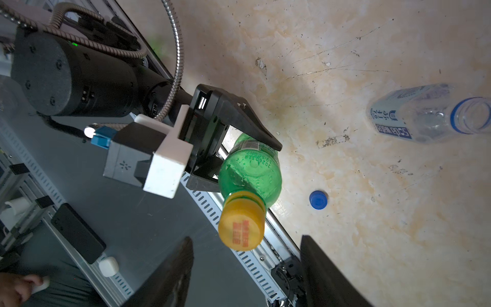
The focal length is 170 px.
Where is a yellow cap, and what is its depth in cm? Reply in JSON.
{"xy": [241, 225], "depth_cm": 10.3}
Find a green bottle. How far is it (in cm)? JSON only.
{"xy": [250, 170], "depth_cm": 15.0}
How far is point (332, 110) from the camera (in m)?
0.315
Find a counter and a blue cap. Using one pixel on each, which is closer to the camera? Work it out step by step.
Counter: at (345, 53), depth ≈ 29.6 cm
Blue cap: at (318, 199), depth ≈ 33.5 cm
Compare the depths: 29.6 < 33.5
Closer to the camera: counter
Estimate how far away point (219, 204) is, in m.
0.395
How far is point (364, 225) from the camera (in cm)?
33.7
